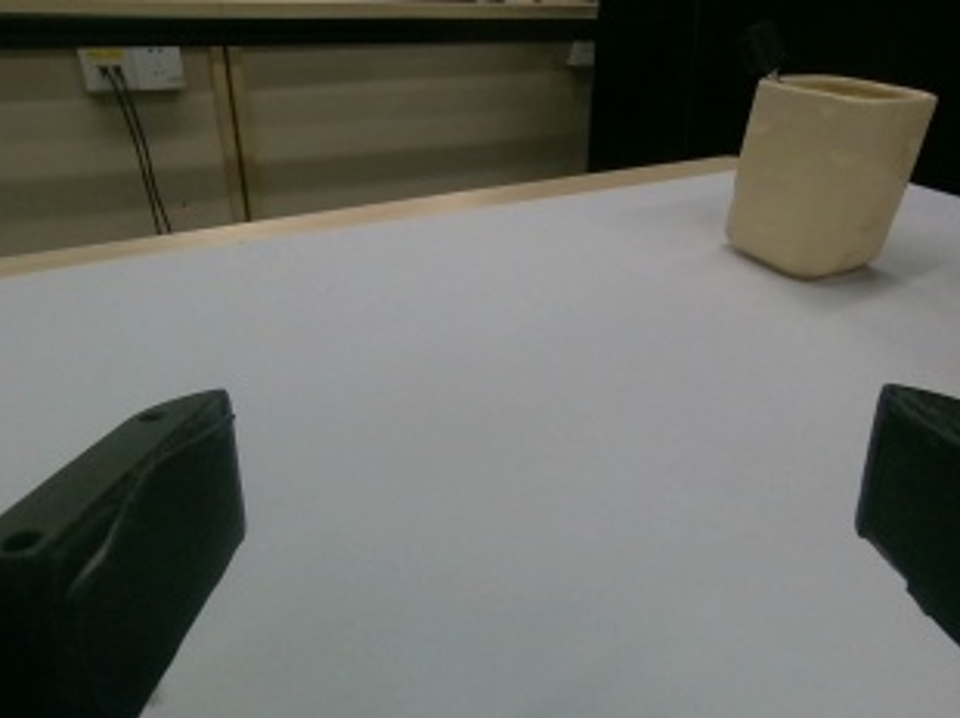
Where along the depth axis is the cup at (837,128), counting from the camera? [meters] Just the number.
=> 0.372
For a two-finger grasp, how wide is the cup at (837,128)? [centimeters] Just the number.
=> 9.8
